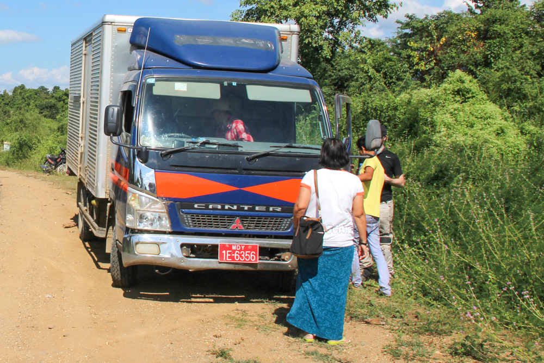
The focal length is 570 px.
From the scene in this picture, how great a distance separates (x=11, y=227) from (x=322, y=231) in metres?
7.47

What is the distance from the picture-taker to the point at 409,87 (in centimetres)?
1575

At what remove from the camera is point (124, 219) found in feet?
18.1

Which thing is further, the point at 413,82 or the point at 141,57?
the point at 413,82

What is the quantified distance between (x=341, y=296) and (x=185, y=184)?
1.80 meters

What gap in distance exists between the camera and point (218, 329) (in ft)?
16.7

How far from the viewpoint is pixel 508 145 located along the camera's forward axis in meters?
10.8

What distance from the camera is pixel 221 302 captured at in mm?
6086

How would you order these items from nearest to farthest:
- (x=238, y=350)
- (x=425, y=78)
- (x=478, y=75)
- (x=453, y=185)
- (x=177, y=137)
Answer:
1. (x=238, y=350)
2. (x=177, y=137)
3. (x=453, y=185)
4. (x=478, y=75)
5. (x=425, y=78)

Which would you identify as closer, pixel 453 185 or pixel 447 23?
pixel 453 185

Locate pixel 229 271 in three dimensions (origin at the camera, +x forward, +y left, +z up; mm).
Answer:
(7504, 559, -1198)

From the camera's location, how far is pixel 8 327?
4.94m

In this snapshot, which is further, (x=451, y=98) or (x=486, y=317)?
(x=451, y=98)

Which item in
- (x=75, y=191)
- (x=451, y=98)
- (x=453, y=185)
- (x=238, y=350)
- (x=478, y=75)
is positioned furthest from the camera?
(x=478, y=75)

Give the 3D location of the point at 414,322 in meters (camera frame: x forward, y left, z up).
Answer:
(5.29, -1.33, -1.32)

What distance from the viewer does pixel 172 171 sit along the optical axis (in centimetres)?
535

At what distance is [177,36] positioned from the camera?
619cm

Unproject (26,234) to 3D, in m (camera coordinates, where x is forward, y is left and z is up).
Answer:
(9.51, 4.12, -0.89)

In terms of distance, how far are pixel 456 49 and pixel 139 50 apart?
20.3 m

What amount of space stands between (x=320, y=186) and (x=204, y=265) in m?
1.58

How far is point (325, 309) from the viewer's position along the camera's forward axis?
470 centimetres

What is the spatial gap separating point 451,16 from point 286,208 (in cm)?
2463

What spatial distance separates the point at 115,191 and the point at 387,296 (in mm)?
3157
